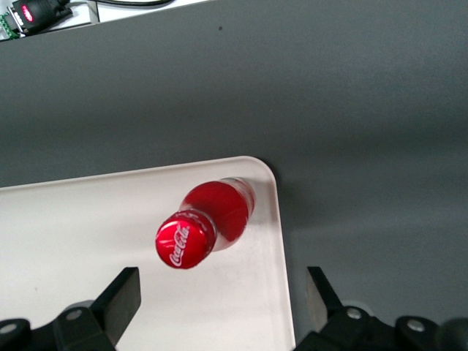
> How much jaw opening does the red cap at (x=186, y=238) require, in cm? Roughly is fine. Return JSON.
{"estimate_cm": 3}
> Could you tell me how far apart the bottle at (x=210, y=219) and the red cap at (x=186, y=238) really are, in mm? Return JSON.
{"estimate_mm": 19}
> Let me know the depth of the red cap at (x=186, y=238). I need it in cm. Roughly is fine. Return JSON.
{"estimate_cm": 14}
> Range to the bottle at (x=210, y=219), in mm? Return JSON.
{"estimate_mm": 157}
